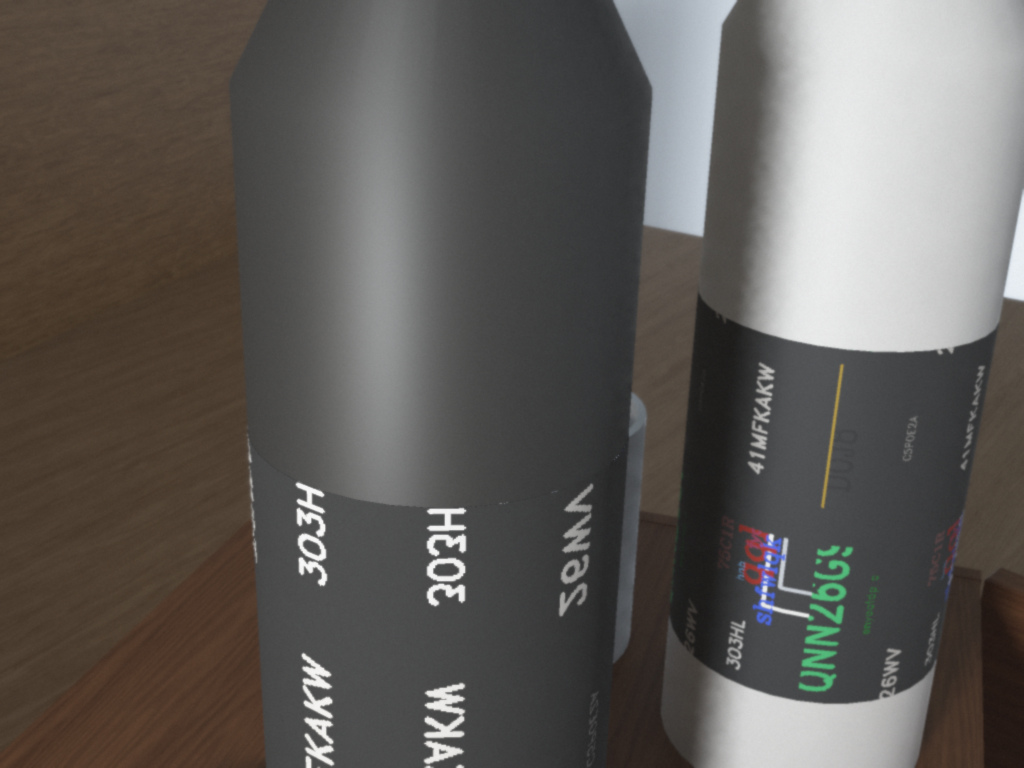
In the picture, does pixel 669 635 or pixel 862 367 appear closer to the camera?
pixel 862 367

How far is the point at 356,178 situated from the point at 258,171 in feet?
0.083

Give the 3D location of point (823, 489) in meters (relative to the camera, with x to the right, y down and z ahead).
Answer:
(0.088, 0.030, 0.369)

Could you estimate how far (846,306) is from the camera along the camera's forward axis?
0.348 m

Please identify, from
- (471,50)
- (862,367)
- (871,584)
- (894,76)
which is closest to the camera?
(471,50)

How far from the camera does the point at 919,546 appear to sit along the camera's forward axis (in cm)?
38.1

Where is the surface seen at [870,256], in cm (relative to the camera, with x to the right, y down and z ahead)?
(9.4, -3.3, 34.2)

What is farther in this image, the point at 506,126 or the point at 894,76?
the point at 894,76

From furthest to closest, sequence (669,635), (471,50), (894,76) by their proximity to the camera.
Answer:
(669,635)
(894,76)
(471,50)

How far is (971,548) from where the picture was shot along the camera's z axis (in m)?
2.967

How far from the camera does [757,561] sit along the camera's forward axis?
1.268ft

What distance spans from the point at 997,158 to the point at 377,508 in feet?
0.622

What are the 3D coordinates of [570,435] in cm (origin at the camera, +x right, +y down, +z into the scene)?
(1.2, 1.1, 26.9)

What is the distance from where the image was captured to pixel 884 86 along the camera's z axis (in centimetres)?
32.5

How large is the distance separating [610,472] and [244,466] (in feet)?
9.972

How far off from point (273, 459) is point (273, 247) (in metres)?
0.048

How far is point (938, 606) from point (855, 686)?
0.119 feet

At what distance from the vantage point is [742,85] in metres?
0.350

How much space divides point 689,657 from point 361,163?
0.238 metres

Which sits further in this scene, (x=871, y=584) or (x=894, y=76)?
(x=871, y=584)

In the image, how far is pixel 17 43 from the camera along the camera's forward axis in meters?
3.656

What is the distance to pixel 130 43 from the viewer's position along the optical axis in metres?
4.100

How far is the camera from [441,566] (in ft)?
0.882
